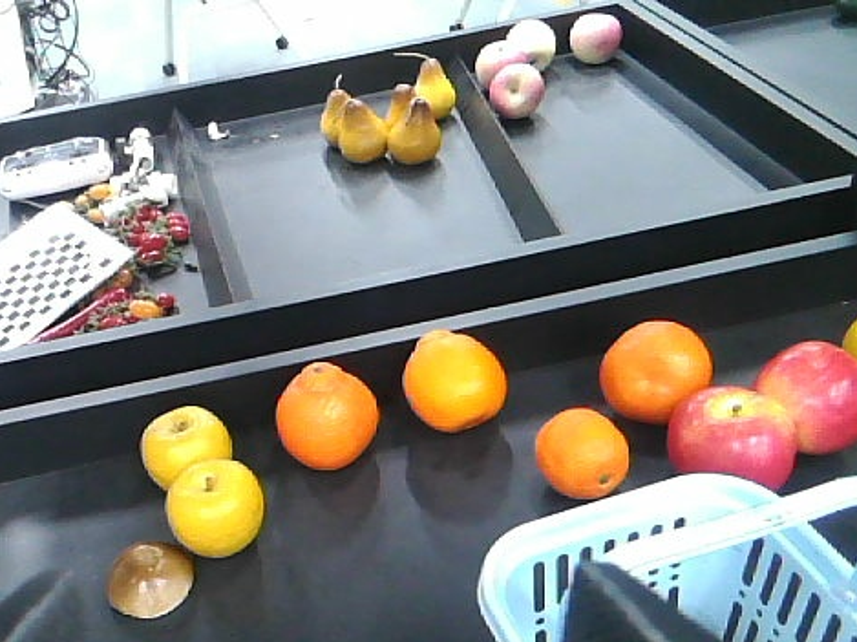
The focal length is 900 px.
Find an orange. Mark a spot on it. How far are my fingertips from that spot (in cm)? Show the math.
Where the fingertips would meet: pixel (330, 629), depth ≈ 12.0 cm
Orange: pixel (658, 364), depth ≈ 77.1 cm
Forward = object depth − fingertip depth = 77.1 − 12.0 = 65.1 cm
Right of the fingertips ≈ 28.0 cm
Down from the fingertips ≈ -6.2 cm
Total distance = √(forward² + right² + down²) = √(65.1² + 28.0² + (-6.2)²) = 71.1 cm
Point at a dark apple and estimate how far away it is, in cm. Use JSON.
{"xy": [735, 430], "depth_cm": 69.0}
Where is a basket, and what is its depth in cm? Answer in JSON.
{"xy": [815, 626], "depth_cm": 52.6}
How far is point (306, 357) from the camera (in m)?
0.855
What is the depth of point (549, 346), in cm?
89.1
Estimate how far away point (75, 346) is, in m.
0.916
